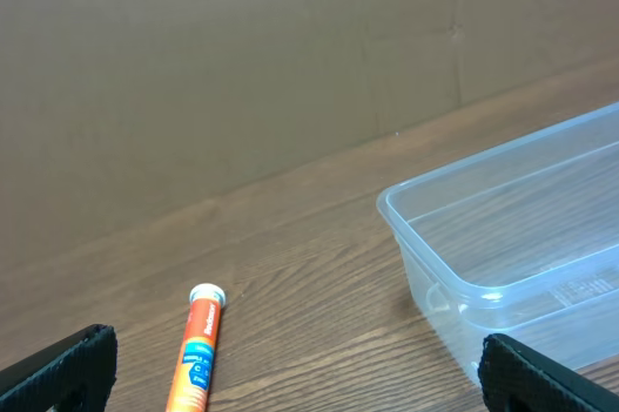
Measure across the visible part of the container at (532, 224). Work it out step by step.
Actual size ≈ 15.7 cm
Opposite edges: (521, 138), (602, 359)
Size in the image = √((602 − 521)² + (359 − 138)²) = 235 px
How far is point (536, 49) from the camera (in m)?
0.618
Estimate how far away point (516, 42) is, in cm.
60.6
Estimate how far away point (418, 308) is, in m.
0.312
